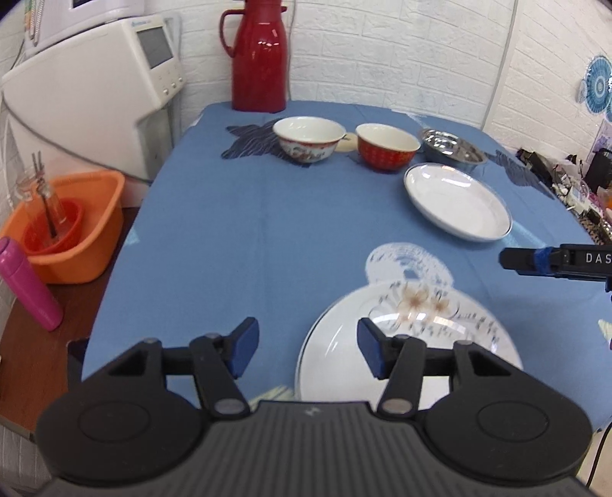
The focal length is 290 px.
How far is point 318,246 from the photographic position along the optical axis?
1.017 ft

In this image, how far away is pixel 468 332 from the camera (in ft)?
0.725

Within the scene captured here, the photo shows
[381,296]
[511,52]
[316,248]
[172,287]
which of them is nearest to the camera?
[381,296]

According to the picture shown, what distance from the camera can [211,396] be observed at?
0.204 ft

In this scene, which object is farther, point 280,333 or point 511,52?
point 511,52

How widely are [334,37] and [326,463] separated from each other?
807 millimetres

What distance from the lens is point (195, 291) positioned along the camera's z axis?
25.3 cm

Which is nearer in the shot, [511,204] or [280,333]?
[280,333]

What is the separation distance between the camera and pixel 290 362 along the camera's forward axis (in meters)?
0.217

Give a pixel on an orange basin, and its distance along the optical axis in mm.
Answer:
[102, 220], 401 mm

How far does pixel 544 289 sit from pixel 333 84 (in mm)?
693

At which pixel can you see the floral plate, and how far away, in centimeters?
(417,315), 23.2 centimeters

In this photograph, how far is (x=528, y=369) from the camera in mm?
219

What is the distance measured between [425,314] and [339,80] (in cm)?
68.8

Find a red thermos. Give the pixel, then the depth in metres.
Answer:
(260,57), 0.513 metres

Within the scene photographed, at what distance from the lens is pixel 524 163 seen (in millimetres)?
853

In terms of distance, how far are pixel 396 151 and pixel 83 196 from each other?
0.685m

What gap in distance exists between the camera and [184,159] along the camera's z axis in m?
0.421

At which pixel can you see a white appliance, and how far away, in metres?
(95, 95), 0.374 metres

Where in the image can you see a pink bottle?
(26, 283)

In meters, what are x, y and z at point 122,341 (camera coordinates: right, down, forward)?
(-0.173, 0.078, 0.204)

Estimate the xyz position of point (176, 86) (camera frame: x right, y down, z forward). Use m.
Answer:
(-0.319, -0.382, 0.513)
